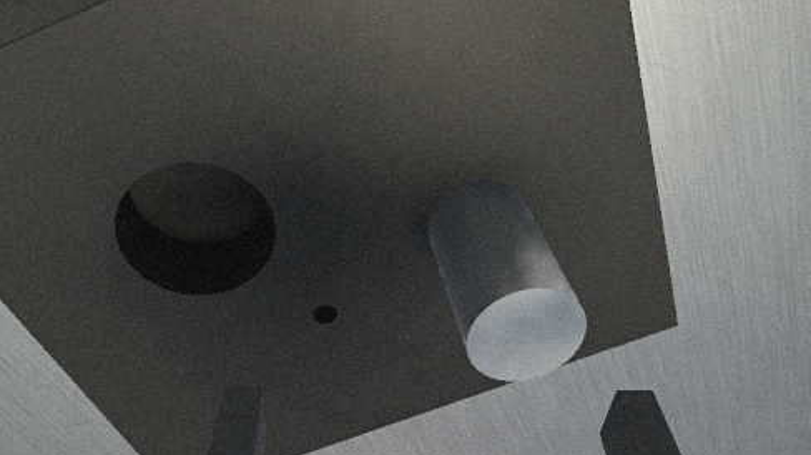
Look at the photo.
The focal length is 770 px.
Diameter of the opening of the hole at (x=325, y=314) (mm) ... 7 mm
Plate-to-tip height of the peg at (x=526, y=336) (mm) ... 48 mm
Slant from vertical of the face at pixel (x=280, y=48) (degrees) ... 90°
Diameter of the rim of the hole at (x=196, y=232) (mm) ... 42 mm
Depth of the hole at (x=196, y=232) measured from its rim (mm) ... 27 mm
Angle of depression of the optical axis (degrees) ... 56°
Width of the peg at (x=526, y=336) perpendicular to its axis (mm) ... 28 mm
